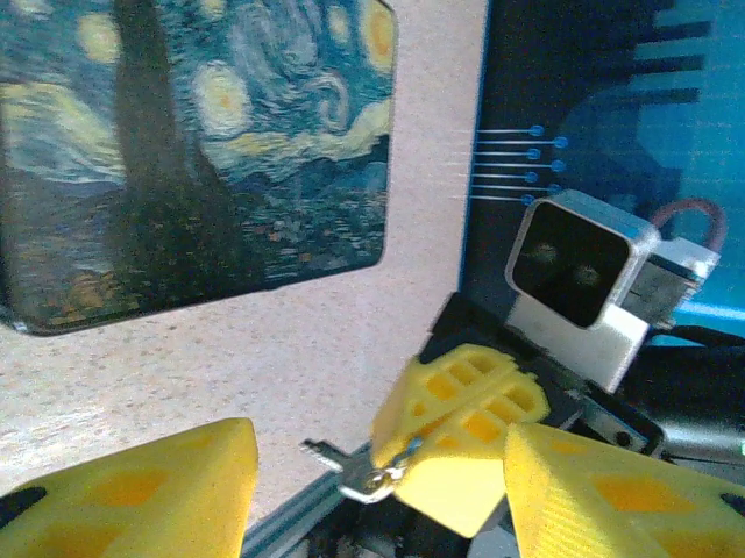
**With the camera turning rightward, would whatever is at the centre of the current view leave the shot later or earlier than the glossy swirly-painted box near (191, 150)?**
later

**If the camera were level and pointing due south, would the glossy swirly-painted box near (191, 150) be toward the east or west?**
east

